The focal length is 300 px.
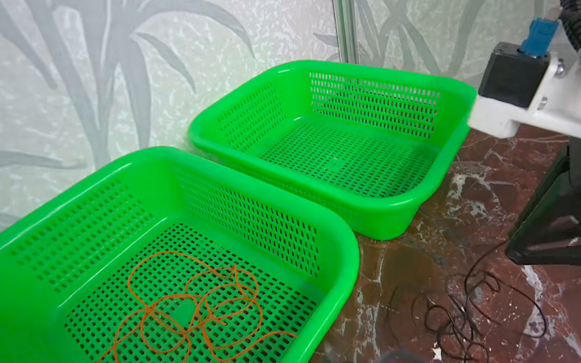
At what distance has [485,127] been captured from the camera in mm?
178

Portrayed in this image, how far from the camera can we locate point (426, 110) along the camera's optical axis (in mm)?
443

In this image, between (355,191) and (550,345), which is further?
(355,191)

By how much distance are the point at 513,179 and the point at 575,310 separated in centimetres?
18.2

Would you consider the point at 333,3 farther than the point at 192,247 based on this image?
Yes

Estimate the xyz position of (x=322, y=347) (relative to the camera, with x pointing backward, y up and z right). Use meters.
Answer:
(-0.286, -0.155, 0.033)

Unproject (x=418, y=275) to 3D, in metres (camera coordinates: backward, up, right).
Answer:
(-0.310, -0.098, 0.144)

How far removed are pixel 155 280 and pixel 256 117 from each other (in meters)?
0.293

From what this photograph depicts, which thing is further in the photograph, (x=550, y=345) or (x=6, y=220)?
(x=6, y=220)

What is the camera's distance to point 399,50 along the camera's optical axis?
62.8 cm

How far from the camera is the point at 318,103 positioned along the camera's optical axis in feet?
1.907

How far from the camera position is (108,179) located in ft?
1.429

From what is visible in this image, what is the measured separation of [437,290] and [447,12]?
0.477 meters

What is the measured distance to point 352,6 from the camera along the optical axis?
64.9 cm

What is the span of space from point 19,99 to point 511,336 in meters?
0.549

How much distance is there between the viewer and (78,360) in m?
0.345

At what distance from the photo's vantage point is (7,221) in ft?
1.290
